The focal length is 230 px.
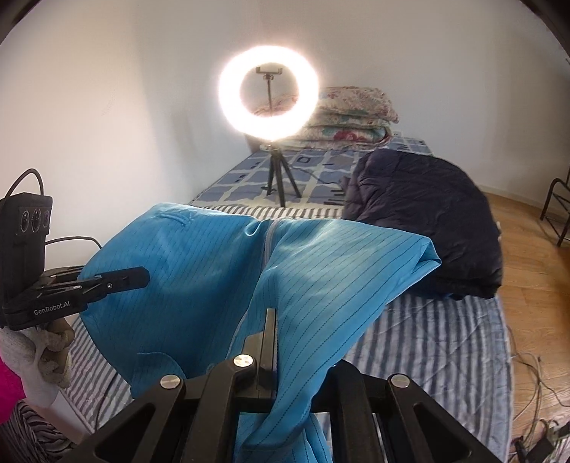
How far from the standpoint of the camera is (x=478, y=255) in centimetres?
24.6

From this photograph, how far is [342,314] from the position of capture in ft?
0.246

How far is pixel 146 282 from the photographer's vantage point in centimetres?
17.1

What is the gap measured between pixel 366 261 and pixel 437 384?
31.3 cm

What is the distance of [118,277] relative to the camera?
0.152m

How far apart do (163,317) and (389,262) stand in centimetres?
18.7

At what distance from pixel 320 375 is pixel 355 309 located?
0.084 feet

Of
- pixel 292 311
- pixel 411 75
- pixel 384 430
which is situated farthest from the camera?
pixel 411 75

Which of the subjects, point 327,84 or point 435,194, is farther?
point 327,84

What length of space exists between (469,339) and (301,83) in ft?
2.241

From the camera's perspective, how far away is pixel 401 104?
4.215 feet

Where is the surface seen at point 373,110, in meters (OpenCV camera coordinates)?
(0.406, -0.563, 0.932)

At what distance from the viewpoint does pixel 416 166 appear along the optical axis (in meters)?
0.444

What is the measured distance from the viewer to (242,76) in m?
0.558

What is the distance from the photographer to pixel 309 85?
1.773ft

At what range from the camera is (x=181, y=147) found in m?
0.825

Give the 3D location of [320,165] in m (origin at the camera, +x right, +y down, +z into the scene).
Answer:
(0.152, -0.285, 0.981)

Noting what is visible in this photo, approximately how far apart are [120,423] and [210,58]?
1238 millimetres

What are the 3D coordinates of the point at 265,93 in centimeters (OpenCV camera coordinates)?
(-12.1, -92.2, 137.4)

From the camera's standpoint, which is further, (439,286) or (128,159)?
(128,159)

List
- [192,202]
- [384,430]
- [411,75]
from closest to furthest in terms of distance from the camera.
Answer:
[384,430] < [192,202] < [411,75]

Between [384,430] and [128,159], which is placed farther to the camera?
[128,159]

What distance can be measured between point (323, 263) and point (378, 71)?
1.671 meters
